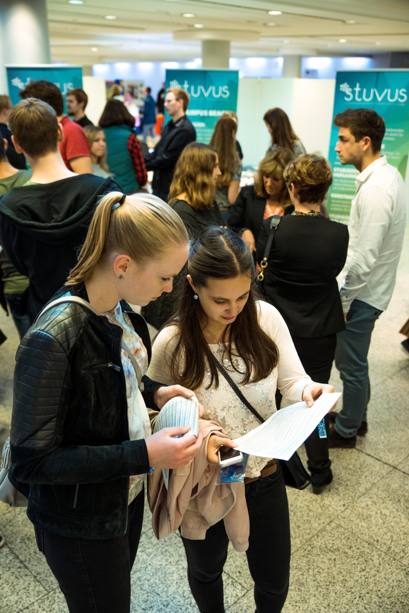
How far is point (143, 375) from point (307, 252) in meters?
1.09

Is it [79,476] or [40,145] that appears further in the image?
[40,145]

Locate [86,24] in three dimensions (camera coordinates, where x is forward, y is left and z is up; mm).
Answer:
(9984, 2392, 5740)

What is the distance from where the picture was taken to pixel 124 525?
3.88ft

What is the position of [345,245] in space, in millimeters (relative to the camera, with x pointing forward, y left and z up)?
(2266, -648, 280)

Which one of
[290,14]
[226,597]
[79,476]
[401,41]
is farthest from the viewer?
[401,41]

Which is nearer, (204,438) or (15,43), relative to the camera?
(204,438)

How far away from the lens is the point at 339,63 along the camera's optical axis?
58.8 ft

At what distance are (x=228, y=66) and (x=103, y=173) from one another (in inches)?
364

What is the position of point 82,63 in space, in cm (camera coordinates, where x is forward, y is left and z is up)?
(2175, 541, 1077)

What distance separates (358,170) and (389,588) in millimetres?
2057

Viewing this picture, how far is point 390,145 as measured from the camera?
18.4ft

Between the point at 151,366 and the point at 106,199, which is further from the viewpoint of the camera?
the point at 151,366

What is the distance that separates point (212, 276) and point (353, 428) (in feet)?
6.28

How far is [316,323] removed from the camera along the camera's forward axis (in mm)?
2334

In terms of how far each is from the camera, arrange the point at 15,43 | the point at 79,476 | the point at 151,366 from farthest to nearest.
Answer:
the point at 15,43, the point at 151,366, the point at 79,476

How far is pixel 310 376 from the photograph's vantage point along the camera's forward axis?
2357 millimetres

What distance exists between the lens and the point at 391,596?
6.63ft

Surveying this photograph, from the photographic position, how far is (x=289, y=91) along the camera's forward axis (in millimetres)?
9656

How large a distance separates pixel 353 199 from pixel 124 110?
107 inches

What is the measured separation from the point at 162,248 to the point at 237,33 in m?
11.3

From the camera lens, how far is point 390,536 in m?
2.32

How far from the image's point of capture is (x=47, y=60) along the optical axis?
250 inches
